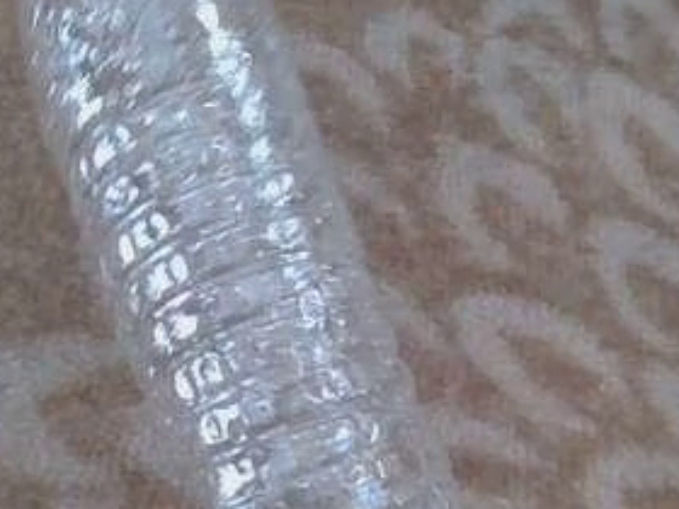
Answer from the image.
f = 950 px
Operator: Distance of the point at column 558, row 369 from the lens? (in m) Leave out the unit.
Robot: 0.27
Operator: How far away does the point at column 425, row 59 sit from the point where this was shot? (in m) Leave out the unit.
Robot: 0.33
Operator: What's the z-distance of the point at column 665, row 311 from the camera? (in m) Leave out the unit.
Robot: 0.29
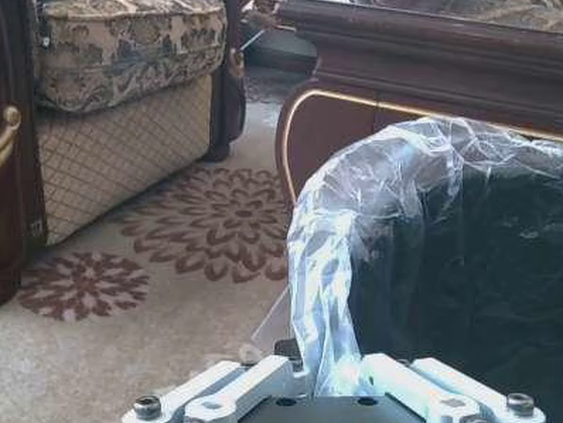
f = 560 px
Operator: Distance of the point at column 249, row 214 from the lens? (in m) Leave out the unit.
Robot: 1.32
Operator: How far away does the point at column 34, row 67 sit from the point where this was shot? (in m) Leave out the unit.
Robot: 0.85
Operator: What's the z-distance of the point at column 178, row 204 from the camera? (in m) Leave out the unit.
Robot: 1.33
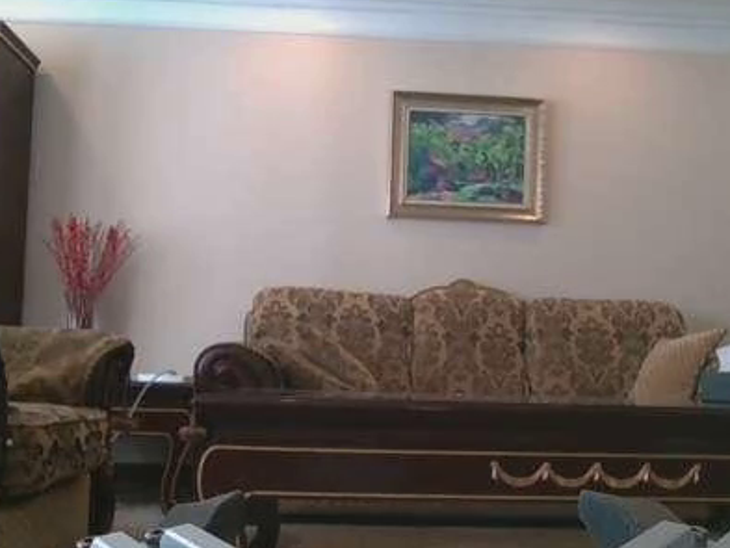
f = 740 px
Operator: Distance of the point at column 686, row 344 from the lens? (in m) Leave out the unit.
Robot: 3.07
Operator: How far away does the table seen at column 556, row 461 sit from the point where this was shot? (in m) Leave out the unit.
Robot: 1.53
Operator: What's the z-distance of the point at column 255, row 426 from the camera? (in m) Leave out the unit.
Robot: 1.51
